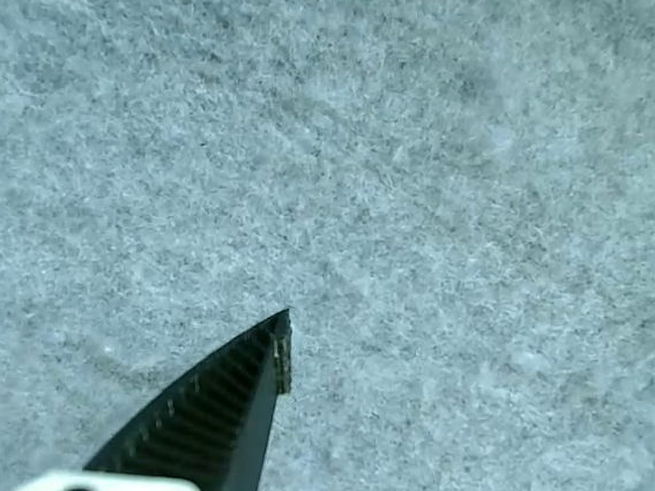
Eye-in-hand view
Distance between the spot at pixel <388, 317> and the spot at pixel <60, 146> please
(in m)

~0.107 m

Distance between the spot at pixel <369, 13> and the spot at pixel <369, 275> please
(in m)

~0.075 m

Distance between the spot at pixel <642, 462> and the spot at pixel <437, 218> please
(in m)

~0.122 m

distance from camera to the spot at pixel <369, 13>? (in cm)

Around 14.4 cm.

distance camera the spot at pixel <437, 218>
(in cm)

Maybe 15.9 cm.

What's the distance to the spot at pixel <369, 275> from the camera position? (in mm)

161 mm from the camera.

